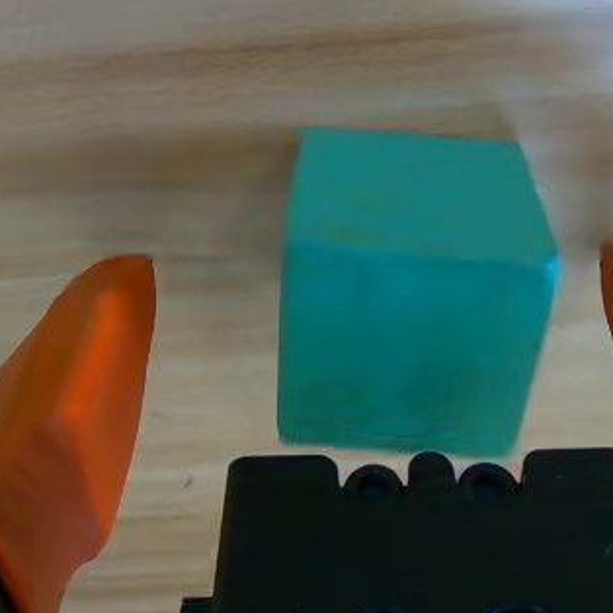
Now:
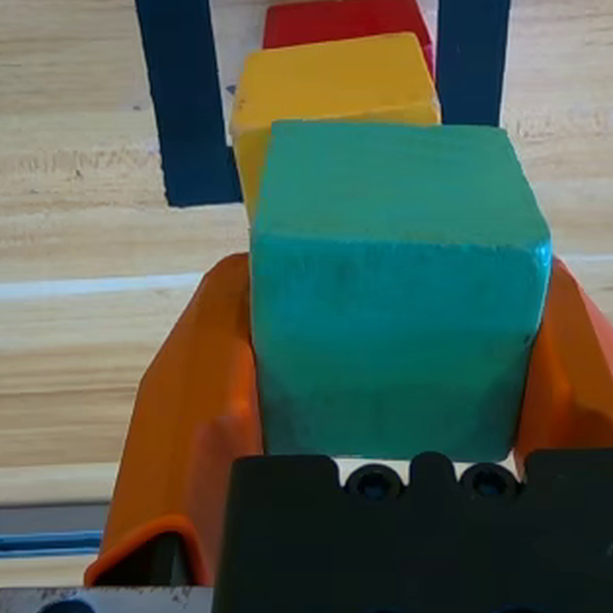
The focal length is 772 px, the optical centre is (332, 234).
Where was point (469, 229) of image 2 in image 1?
moved
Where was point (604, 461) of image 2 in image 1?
on the gripper
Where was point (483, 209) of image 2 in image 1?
moved
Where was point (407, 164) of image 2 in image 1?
moved
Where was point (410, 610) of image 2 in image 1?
on the gripper
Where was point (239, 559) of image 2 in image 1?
on the gripper
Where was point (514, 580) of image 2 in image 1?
on the gripper
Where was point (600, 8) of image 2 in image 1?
out of view
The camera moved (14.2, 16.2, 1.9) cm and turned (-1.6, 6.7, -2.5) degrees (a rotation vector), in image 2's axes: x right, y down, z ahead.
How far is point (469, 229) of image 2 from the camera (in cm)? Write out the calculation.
In image 1: it moved, so can't triangulate
Depth ≈ 10.7 cm
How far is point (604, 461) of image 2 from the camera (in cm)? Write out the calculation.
In image 1: it moves with the camera, so can't triangulate
Depth ≈ 8.0 cm
